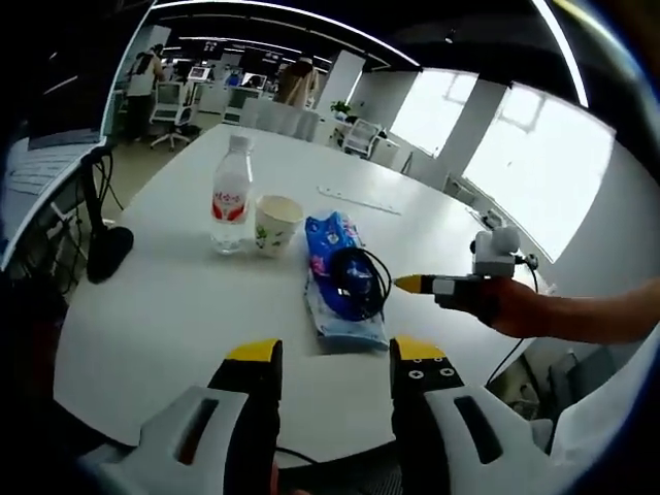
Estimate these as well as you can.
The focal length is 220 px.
Question: how long is the paper cup
(1) 1.0 in
(2) 1.9 in
(3) 3.7 in
Answer: (3)

